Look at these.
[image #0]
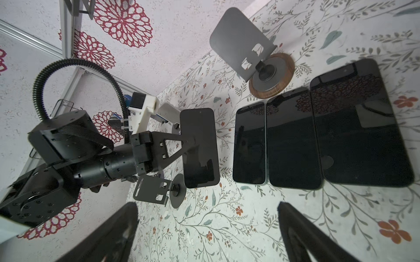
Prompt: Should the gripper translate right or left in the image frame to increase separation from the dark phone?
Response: left

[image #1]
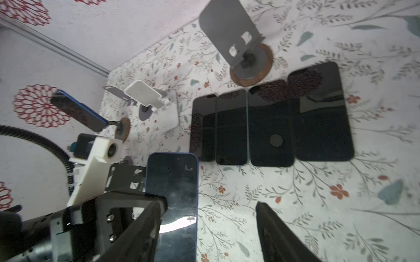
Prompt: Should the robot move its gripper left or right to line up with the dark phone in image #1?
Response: right

